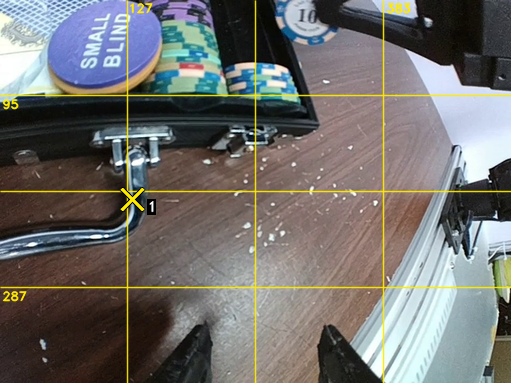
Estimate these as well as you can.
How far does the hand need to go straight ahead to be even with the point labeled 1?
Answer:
0.026 meters.
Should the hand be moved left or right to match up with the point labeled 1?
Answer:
Left.
